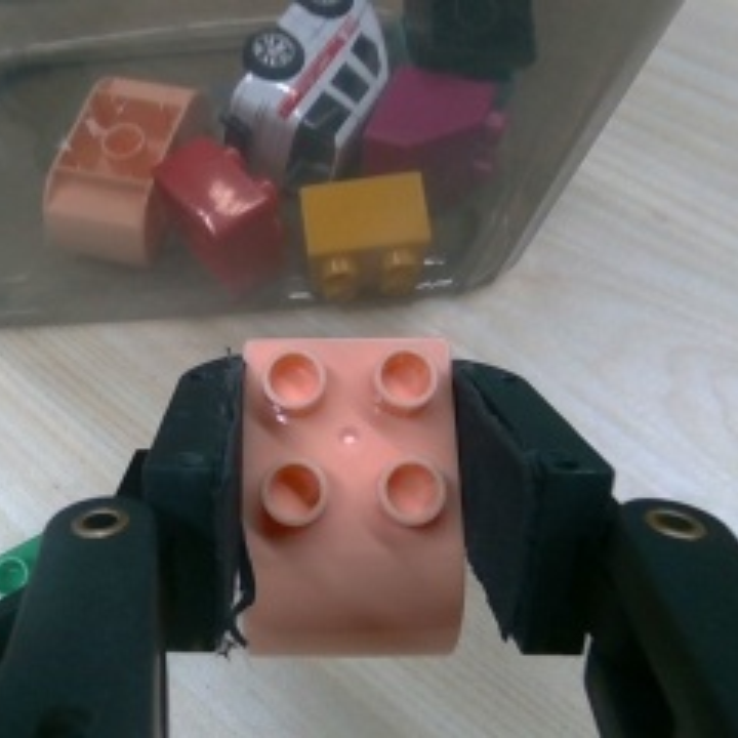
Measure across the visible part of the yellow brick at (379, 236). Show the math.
Physical size ≈ 3.0 cm
Endpoints: (306, 245), (428, 231)
Size in pixels = √((428 - 306)² + (245 - 231)²) = 123 px
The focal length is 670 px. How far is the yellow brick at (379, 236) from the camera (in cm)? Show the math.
Distance from the camera = focal length · physical size / size in pixels = 670 · 3.0 / 123 = 16.3 cm
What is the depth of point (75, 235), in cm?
15.5
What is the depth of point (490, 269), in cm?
18.8
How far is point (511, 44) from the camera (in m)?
0.111
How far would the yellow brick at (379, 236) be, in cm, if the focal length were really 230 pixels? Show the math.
Distance from the camera = focal length · physical size / size in pixels = 230 · 3.0 / 123 = 5.6 cm
